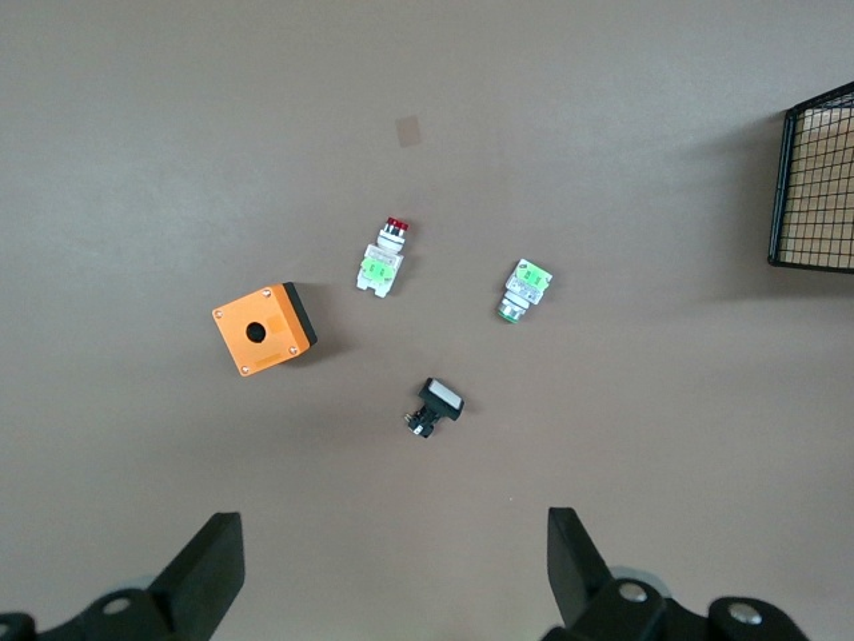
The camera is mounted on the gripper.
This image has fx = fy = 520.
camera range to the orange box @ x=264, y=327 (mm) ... 531
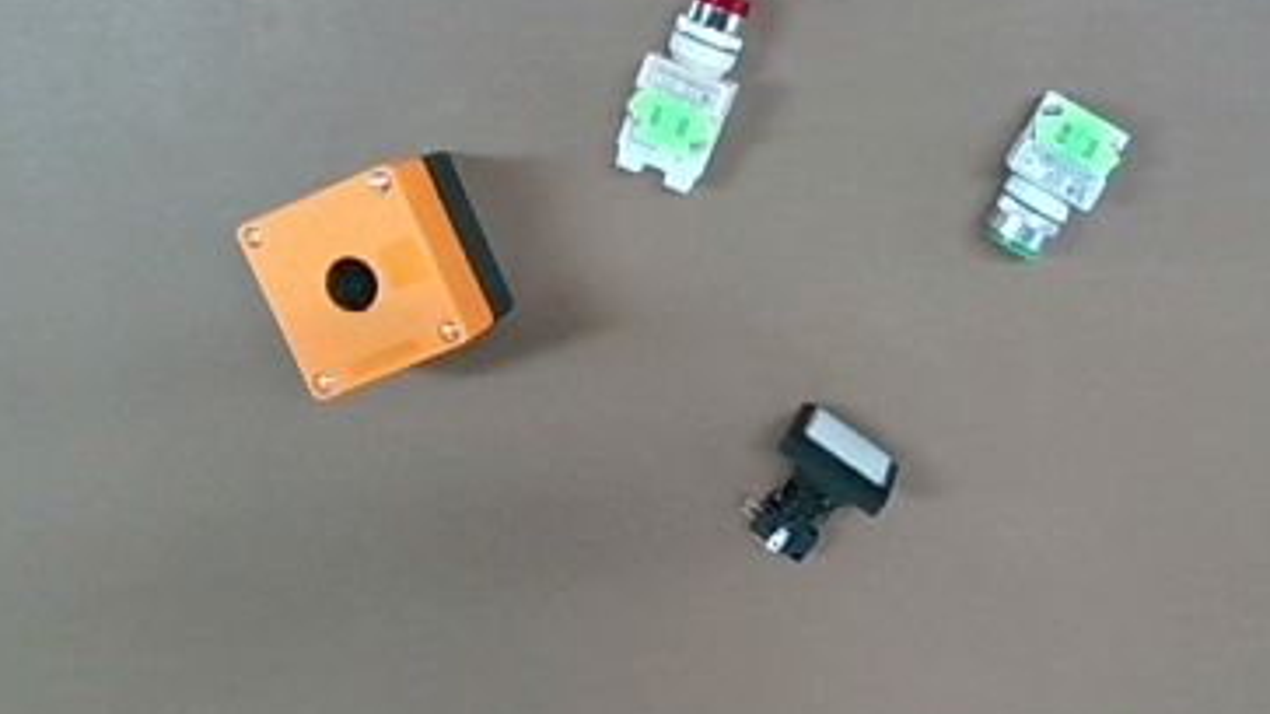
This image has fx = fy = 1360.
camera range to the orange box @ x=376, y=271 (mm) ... 531
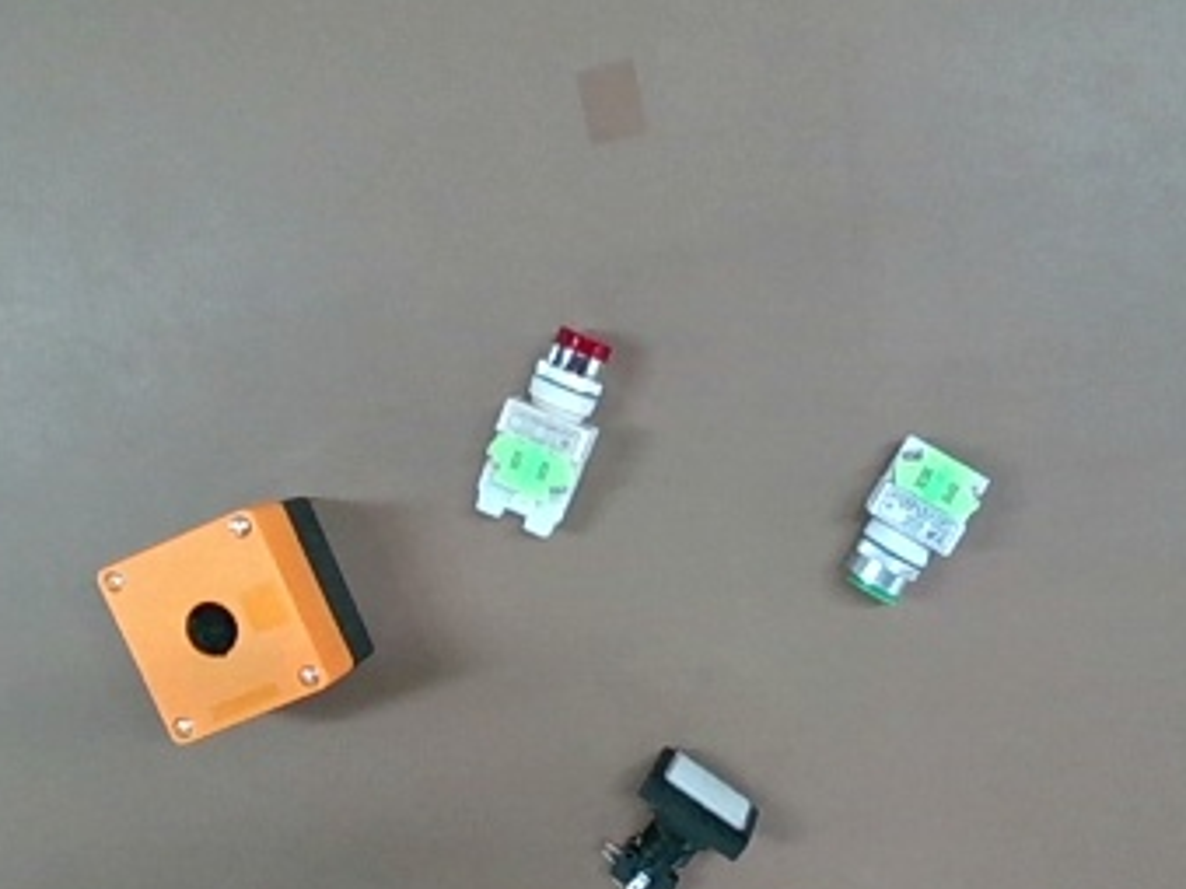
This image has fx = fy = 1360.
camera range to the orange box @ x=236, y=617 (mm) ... 531
